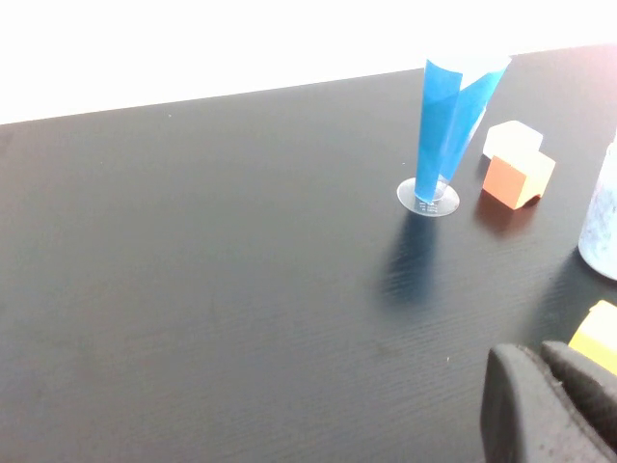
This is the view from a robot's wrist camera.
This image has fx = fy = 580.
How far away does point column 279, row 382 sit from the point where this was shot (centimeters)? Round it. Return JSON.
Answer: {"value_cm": 35}
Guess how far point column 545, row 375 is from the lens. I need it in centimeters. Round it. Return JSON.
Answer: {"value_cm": 10}
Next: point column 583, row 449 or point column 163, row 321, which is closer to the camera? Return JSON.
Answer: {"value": "point column 583, row 449"}
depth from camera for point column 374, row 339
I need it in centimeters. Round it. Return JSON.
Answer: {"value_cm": 38}
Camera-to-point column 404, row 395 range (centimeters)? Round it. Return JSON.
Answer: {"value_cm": 35}
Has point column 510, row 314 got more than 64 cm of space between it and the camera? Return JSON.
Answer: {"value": false}
